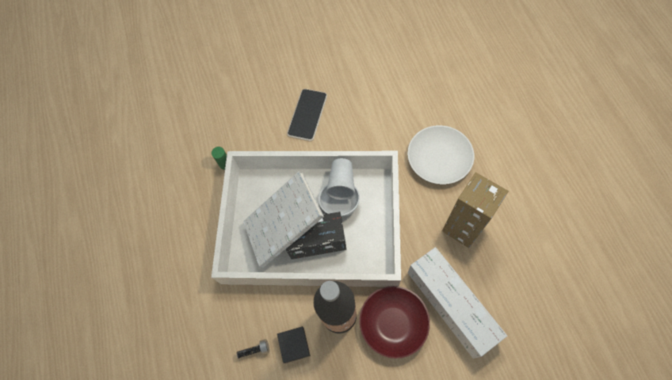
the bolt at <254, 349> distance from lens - 978 mm.
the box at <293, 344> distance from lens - 970 mm.
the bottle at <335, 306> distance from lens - 792 mm.
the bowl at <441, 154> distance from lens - 1145 mm.
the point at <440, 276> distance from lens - 960 mm.
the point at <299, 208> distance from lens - 984 mm.
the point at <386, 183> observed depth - 1125 mm.
